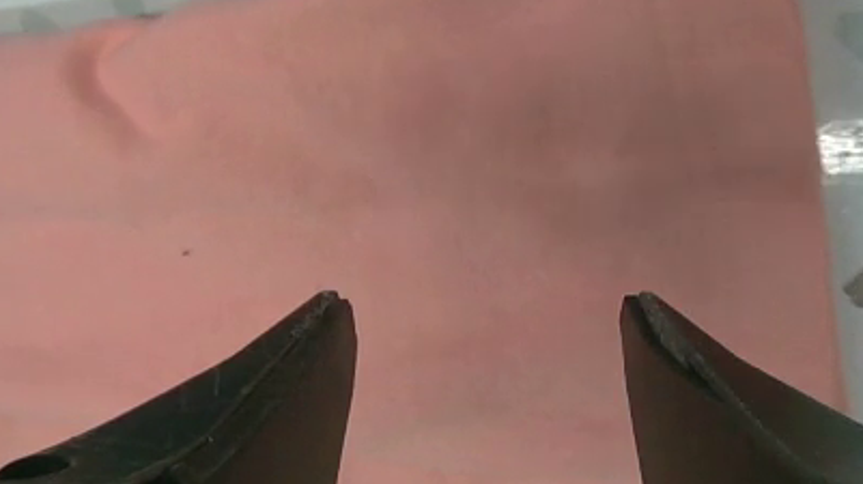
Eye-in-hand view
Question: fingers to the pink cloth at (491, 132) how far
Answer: 58 mm

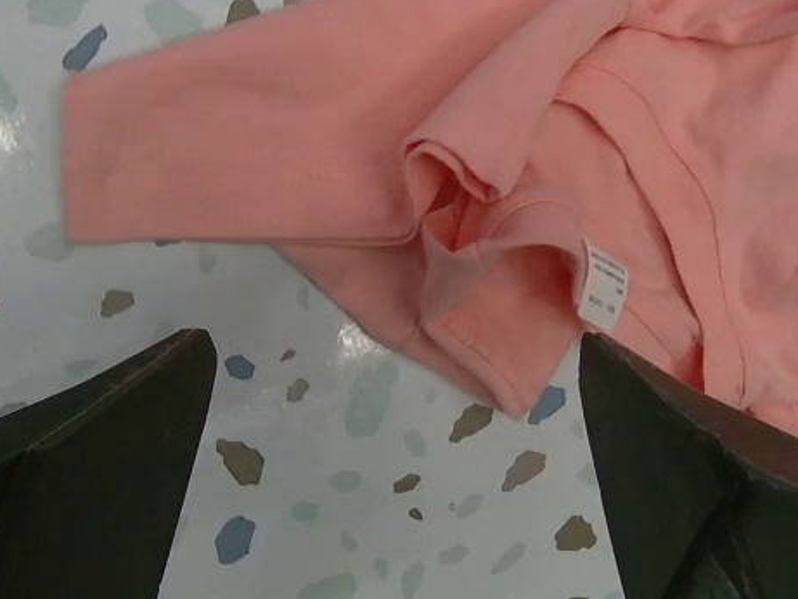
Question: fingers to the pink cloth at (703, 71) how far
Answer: 180 mm

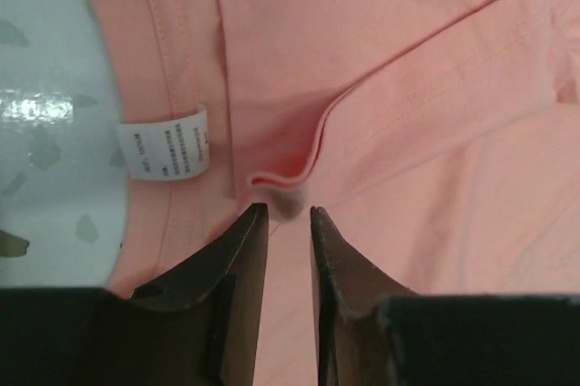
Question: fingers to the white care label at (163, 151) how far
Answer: 56 mm

